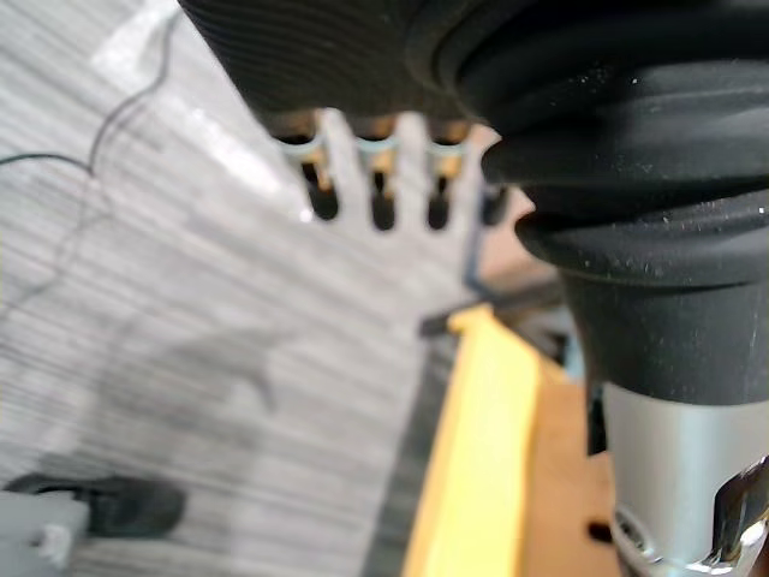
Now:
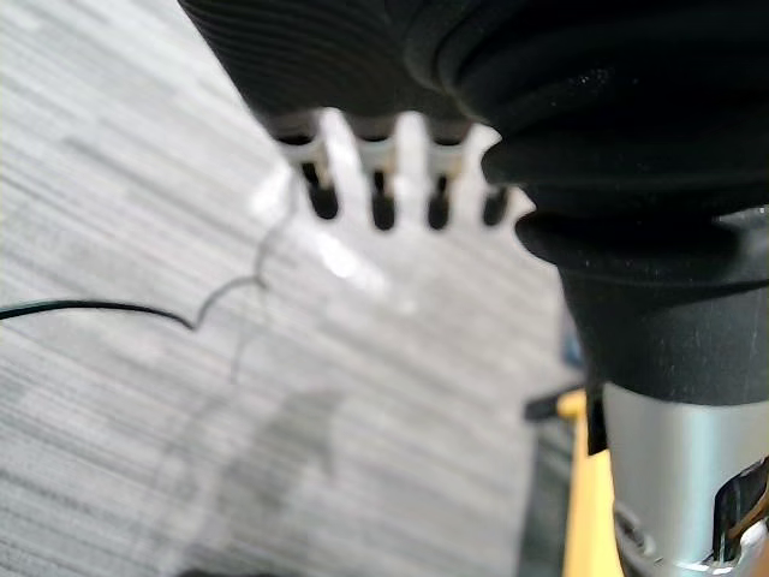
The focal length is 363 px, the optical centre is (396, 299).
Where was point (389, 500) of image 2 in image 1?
[268, 407]
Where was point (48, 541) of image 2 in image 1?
out of view
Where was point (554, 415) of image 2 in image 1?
[445, 330]
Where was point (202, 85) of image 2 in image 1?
out of view
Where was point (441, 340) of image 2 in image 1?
[340, 253]
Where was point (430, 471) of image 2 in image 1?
[316, 380]
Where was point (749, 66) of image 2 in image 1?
on the gripper
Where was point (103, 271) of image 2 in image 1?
out of view
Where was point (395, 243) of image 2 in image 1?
hidden
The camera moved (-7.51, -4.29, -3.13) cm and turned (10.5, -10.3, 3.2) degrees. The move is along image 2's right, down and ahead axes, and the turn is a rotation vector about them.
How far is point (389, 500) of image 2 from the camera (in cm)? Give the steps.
Same point in image 1: (268, 407)
Lens distortion: small
Without the rotation = (268, 407) rotated by (-10.5, 10.3, -3.2) degrees = (339, 483)
Shift in x = 339 - 389 = -50 px
Pixels from centre = 339 - 396 = -57 px
Depth = (focal length · move right - pixels from centre · move ahead) / shift = (363 · (-7.51) - (-57) · (-3.13)) / (-50) = (-2726.13 - 178.41) / (-50) = -2904.54 / (-50) = 58.1 cm
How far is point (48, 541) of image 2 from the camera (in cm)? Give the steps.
Same point in image 1: out of view, so can't triangulate
Estimated depth ≈ 40.2 cm
